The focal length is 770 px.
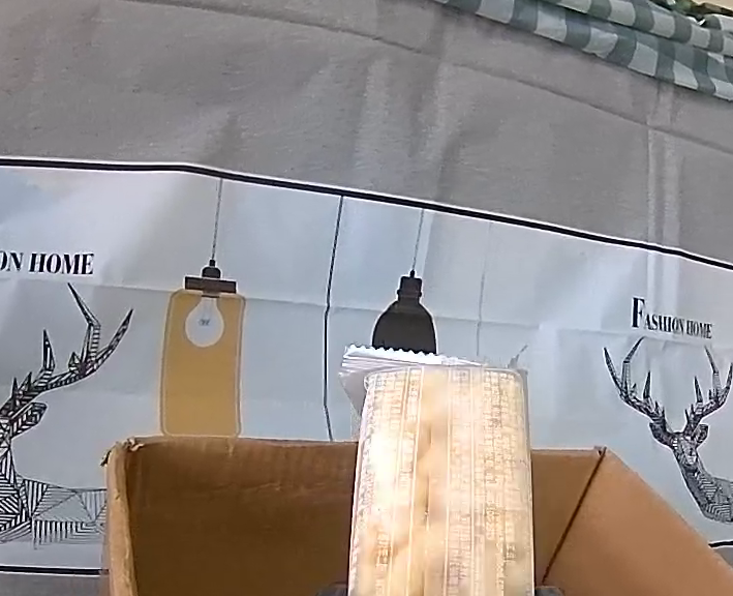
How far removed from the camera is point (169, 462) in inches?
13.22

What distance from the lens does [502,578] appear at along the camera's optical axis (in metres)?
0.137

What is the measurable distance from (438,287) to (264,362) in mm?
161

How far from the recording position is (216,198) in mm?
564

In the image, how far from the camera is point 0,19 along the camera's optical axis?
0.483m

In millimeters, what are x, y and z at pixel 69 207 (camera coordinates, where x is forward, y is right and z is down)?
(520, -211, -69)

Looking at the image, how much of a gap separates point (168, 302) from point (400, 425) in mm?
422

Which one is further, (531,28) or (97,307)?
(531,28)

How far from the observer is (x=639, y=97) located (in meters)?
0.719

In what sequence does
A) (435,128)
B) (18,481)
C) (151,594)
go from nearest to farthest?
(151,594)
(18,481)
(435,128)

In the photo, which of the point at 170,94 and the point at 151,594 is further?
the point at 170,94

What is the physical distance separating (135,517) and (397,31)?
43.4 cm

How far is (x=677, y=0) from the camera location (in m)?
0.773

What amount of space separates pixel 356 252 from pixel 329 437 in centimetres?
14.6

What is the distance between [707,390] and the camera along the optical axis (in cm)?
74.4

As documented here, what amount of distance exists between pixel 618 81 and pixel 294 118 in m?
0.330

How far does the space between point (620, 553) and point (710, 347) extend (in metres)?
0.425

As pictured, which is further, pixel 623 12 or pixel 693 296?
pixel 693 296

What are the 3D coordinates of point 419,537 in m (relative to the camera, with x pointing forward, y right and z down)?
(0.142, 0.010, 0.046)

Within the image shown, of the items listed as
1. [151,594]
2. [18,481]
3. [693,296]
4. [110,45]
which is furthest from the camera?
[693,296]

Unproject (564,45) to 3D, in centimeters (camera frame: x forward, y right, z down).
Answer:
(67.4, 17.7, -24.0)

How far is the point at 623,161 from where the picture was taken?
71.4cm

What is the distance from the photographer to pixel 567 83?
68.1 centimetres
